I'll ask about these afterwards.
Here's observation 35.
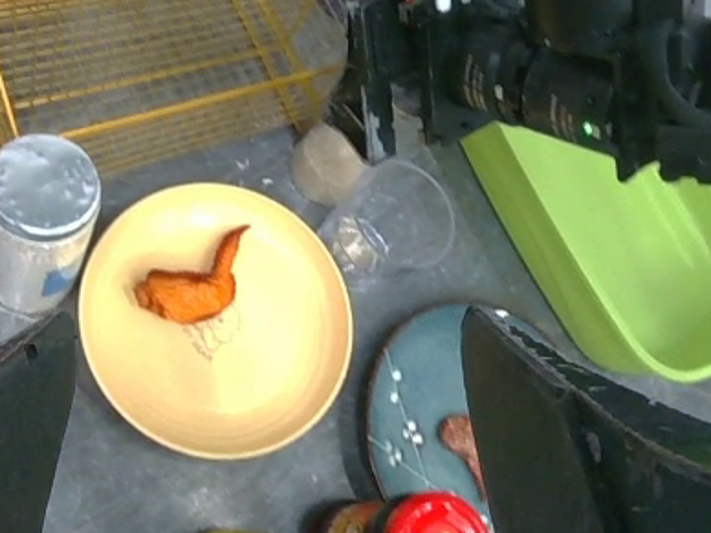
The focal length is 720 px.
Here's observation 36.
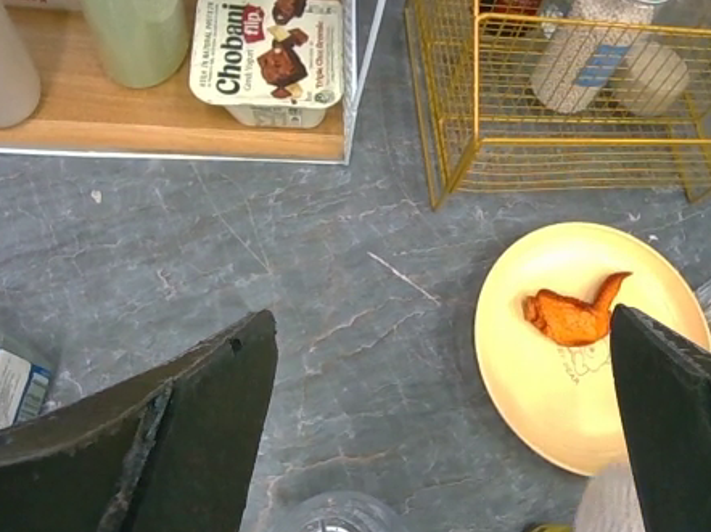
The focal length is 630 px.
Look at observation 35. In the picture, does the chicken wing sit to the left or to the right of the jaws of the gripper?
left
